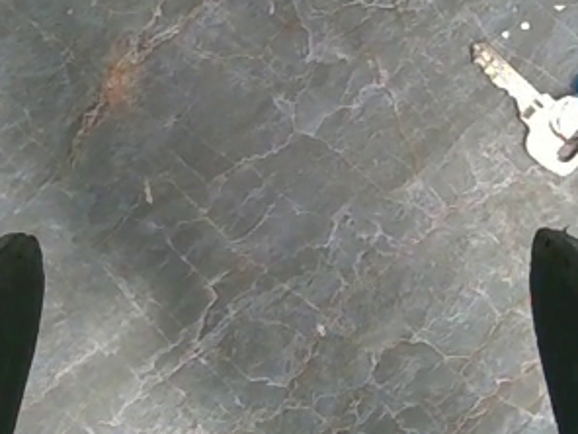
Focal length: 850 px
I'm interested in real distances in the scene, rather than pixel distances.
The spot at x=30, y=131 and the spot at x=321, y=75 sit about 9 cm from each other.
The estimated depth of the spot at x=57, y=63 from the camera is 26 cm.
The spot at x=127, y=45 appears at a camera distance of 26 cm.
The camera sees the spot at x=204, y=34 at a depth of 27 cm.
In this image, the depth of the spot at x=30, y=131 is roughly 26 cm.
The estimated depth of the spot at x=457, y=85 from the camera is 28 cm.
Looking through the camera, the spot at x=309, y=96 is about 27 cm away.
Straight-line distance, the spot at x=57, y=63 to the spot at x=127, y=45: 2 cm.
